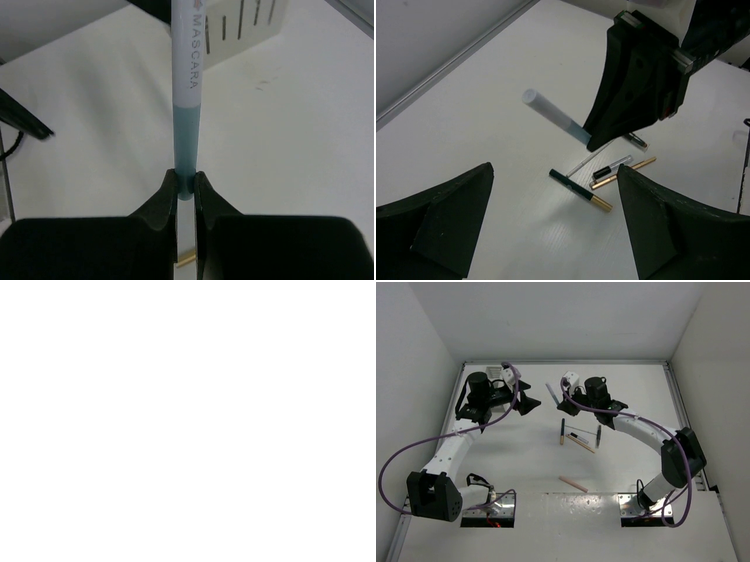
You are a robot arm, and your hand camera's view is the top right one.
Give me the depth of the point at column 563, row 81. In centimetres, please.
It's about 57.5 centimetres away.
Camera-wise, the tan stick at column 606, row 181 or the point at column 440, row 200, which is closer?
Going with the point at column 440, row 200.
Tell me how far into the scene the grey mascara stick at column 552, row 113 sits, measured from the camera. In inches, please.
7.5 inches from the camera.
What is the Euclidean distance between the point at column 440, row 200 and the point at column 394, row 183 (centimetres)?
It comes to 42.6 centimetres.
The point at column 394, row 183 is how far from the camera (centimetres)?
It's about 41.6 centimetres away.
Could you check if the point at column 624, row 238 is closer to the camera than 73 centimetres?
Yep.
